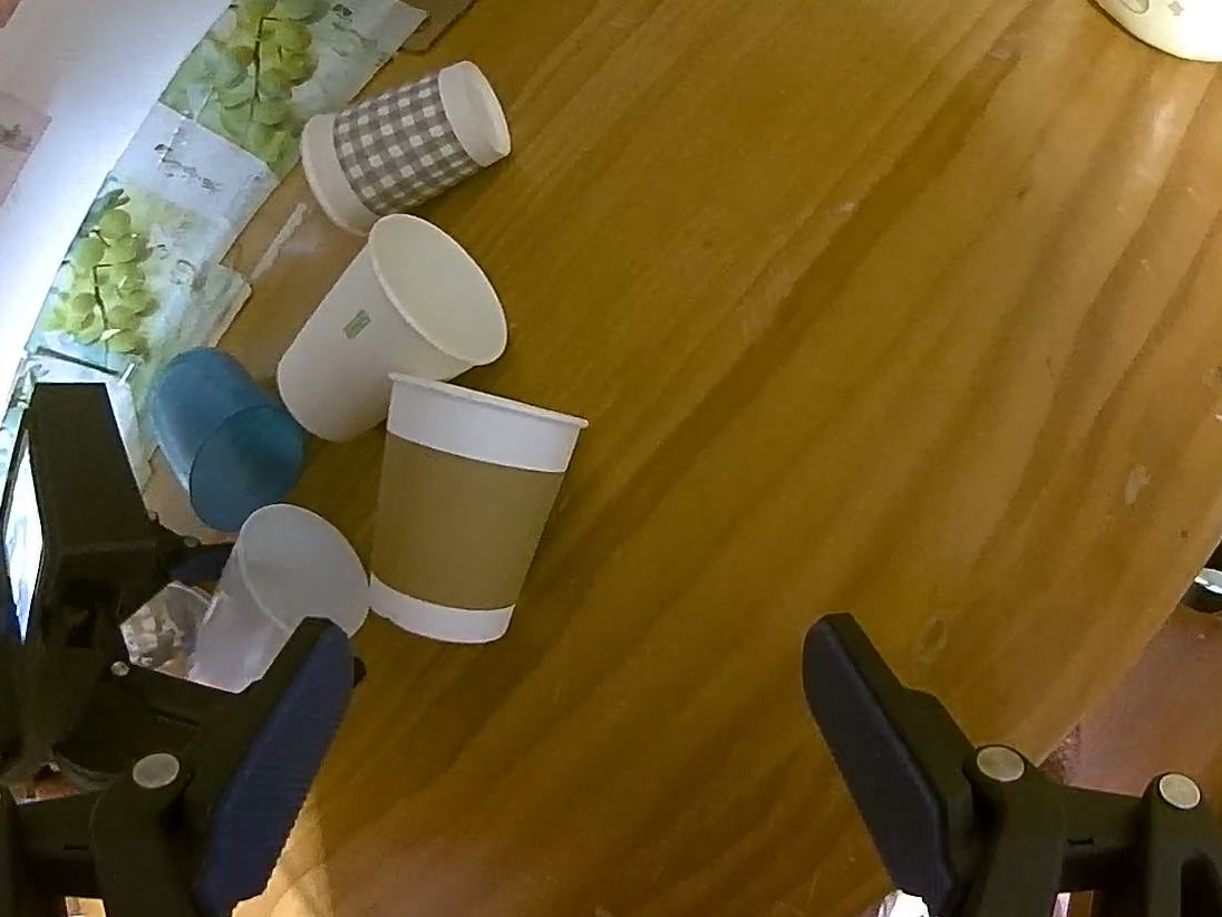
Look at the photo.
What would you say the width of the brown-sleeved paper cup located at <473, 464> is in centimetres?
5.7 cm.
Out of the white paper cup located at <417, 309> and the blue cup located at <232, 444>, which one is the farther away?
The blue cup.
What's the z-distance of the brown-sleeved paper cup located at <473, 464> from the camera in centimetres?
21.5 cm.
